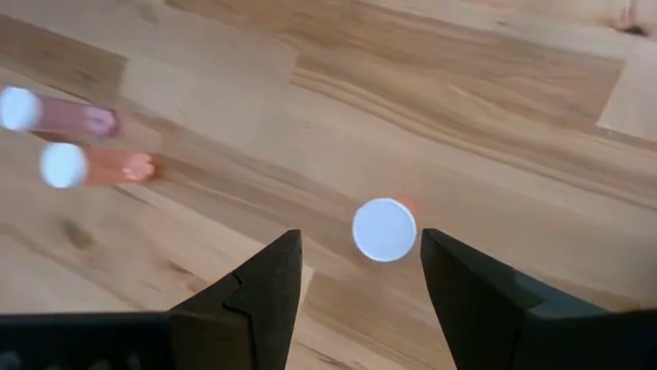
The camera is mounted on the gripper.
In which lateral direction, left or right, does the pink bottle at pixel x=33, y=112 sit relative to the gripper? left
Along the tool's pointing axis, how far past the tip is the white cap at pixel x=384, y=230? 2.6 cm
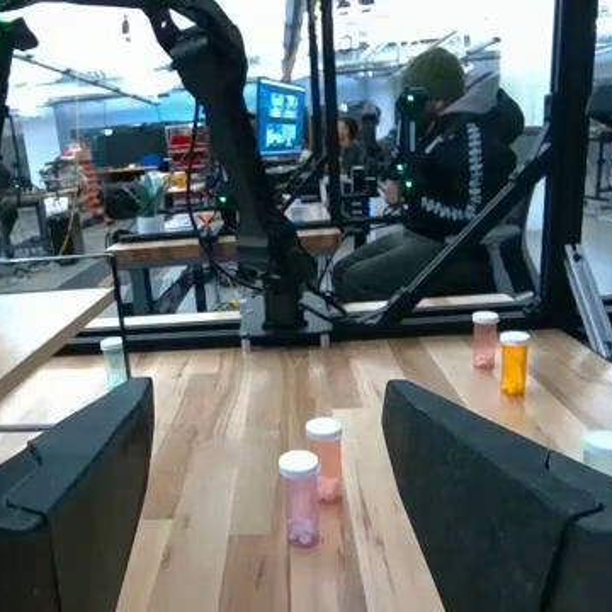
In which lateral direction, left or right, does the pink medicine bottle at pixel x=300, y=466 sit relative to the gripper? right
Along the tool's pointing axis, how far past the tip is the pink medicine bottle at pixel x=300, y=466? 20.6 cm
